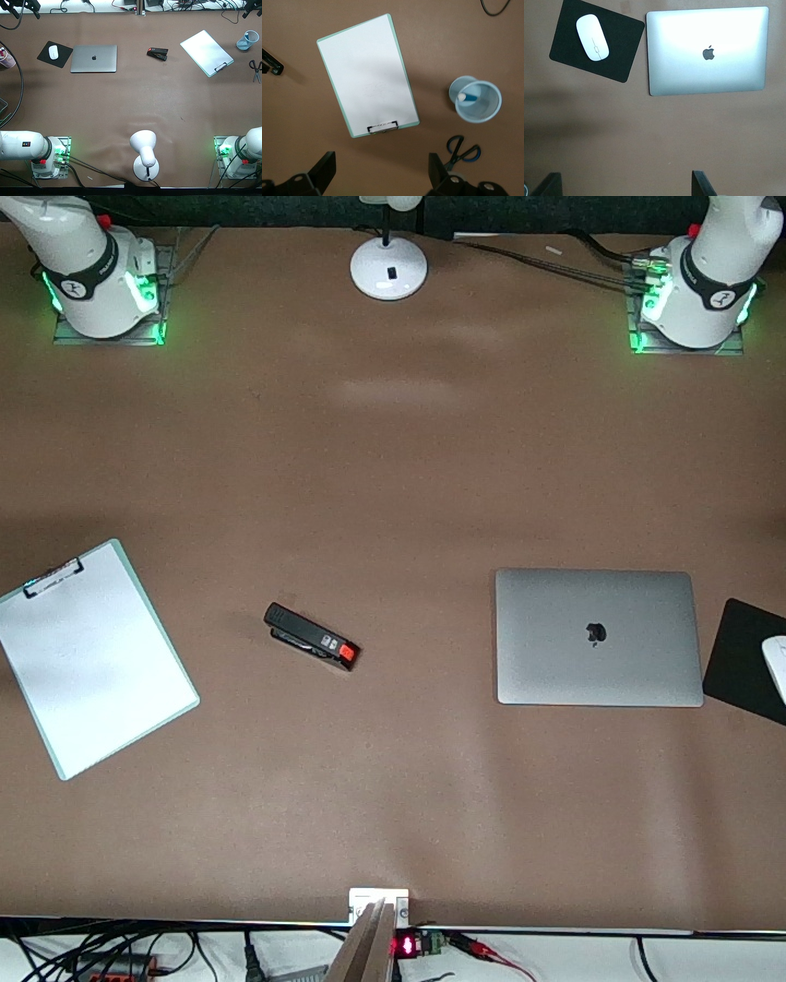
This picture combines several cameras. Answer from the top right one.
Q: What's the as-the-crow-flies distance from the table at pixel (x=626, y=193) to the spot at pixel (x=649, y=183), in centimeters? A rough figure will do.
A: 8 centimeters
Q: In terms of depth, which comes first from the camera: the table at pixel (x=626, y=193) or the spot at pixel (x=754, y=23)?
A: The spot at pixel (x=754, y=23)
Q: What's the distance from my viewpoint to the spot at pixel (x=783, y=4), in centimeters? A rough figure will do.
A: 56 centimeters
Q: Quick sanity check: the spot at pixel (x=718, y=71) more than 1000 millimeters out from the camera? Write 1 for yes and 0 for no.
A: 0
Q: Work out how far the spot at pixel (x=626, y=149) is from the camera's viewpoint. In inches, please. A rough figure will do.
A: 24 inches
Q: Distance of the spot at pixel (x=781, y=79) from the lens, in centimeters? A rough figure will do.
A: 60 centimeters
